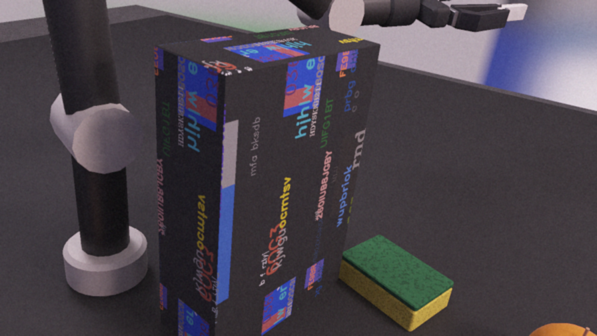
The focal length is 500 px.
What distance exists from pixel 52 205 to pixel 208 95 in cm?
35.6

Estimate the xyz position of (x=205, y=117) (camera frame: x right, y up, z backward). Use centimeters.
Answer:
(-5.6, 3.1, -30.1)

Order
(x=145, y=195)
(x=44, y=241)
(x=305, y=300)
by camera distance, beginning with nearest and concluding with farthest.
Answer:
(x=305, y=300), (x=44, y=241), (x=145, y=195)

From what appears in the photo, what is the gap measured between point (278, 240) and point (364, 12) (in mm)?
320

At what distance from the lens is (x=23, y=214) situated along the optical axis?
21.16 inches

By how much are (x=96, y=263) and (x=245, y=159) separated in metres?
0.20

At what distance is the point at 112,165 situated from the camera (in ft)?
1.29

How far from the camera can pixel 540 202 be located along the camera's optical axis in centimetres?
69.0

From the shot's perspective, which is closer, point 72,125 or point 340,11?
point 72,125

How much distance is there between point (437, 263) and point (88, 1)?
41.4 centimetres

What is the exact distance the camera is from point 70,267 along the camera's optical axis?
43.0 centimetres

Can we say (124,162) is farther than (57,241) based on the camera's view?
No

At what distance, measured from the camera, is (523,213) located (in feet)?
2.16

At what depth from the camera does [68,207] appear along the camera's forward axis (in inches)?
22.00

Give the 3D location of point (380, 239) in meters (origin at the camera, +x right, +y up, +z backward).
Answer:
(0.084, -0.073, -0.514)

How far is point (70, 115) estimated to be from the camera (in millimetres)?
377

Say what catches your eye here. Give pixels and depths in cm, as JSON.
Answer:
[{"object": "box", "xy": [256, 173], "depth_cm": 33.2}, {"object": "sponge", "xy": [395, 281], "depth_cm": 45.7}]

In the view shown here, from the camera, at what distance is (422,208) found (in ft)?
2.10
